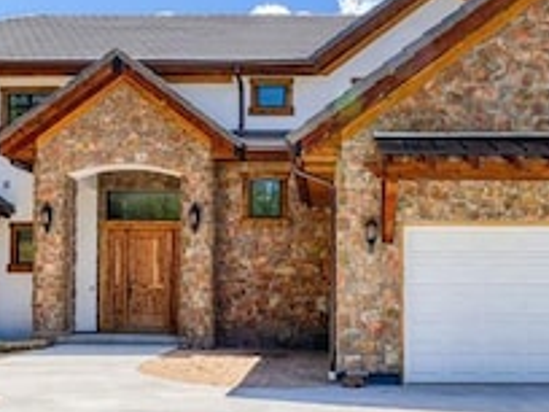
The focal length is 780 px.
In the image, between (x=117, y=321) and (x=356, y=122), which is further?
(x=117, y=321)

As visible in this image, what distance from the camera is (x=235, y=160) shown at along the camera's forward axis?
15549 millimetres

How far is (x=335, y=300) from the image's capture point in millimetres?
11158

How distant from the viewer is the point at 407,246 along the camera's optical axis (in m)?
10.8

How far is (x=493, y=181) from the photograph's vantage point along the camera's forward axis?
34.9ft

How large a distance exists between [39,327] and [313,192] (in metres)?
6.01

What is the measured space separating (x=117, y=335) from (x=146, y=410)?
7.25 m

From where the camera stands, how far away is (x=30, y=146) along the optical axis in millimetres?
16041

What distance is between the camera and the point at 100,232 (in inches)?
659

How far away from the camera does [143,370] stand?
12100 millimetres

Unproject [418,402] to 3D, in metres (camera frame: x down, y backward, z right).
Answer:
(2.38, -9.36, 1.77)

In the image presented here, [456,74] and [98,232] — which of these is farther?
[98,232]

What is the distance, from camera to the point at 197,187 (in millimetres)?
15388

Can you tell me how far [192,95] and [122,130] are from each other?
242 cm

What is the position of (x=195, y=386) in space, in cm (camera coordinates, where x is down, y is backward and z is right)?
(241, -1064, -102)

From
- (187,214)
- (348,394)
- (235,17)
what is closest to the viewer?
(348,394)

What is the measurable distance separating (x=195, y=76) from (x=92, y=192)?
3333mm

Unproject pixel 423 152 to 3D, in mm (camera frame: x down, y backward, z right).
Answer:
(-705, -10084, 1978)

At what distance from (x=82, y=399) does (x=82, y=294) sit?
7135 millimetres

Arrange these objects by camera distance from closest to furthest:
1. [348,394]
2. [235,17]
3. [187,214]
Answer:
[348,394] → [187,214] → [235,17]

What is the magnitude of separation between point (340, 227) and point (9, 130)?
7.57 metres

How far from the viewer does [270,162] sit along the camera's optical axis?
15.6 meters

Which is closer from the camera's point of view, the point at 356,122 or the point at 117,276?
the point at 356,122
